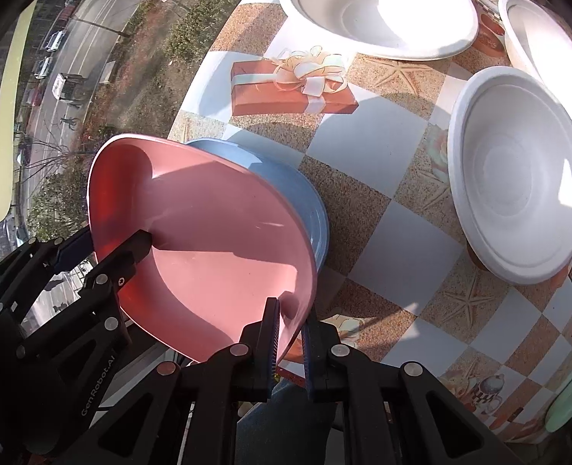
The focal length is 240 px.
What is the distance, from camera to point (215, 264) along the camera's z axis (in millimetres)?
134

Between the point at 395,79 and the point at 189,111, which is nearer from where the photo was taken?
the point at 395,79

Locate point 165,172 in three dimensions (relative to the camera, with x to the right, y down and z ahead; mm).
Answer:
(-66, -34, 114)

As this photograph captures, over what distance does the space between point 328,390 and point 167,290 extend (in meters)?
0.137

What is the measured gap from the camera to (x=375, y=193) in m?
0.125

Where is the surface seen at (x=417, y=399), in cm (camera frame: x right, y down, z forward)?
(3.9, 4.8, 4.7)

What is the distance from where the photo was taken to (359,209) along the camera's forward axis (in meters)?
0.129

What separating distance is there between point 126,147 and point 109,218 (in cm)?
5.5

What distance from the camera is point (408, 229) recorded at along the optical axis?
122 mm

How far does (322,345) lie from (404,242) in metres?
0.081

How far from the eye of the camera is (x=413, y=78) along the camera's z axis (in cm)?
10.3

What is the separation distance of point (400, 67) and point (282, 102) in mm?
79

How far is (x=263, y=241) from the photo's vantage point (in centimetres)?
11.9

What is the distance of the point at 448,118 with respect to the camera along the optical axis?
0.102 meters

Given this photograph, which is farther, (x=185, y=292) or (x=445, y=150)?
(x=185, y=292)

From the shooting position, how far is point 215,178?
0.354 feet

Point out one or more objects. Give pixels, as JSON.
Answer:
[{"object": "blue plate", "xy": [301, 200]}]
